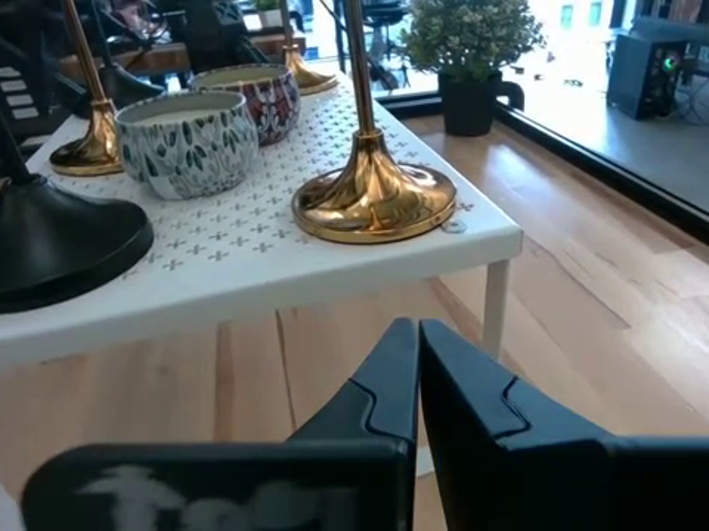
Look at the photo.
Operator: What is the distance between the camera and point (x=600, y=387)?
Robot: 28.1 centimetres
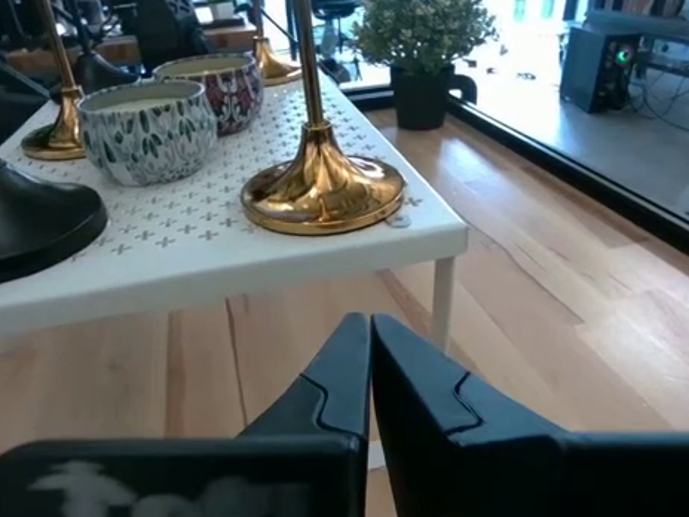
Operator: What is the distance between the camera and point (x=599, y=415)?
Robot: 27.1 centimetres
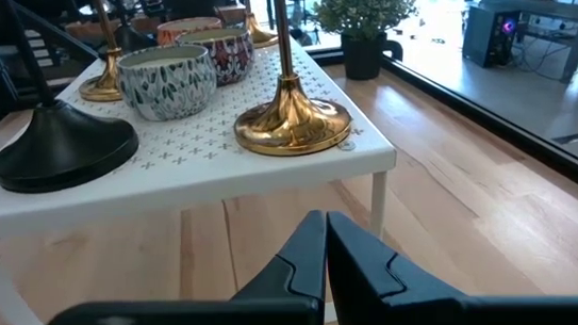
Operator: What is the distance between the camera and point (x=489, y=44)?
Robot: 315.1 centimetres
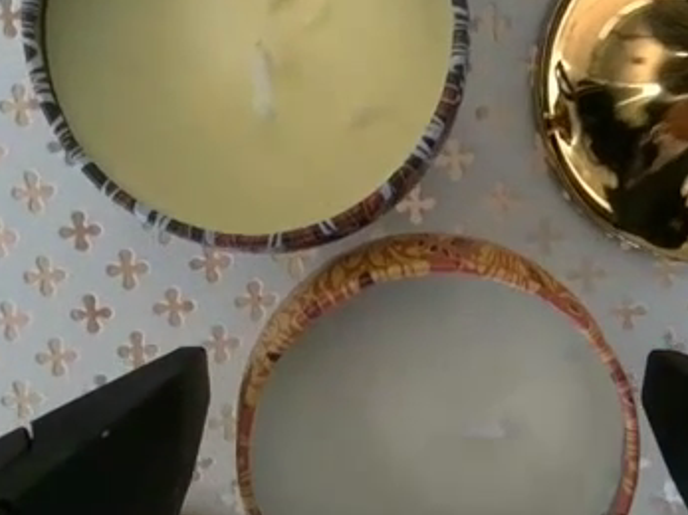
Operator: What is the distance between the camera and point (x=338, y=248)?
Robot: 12.4 centimetres
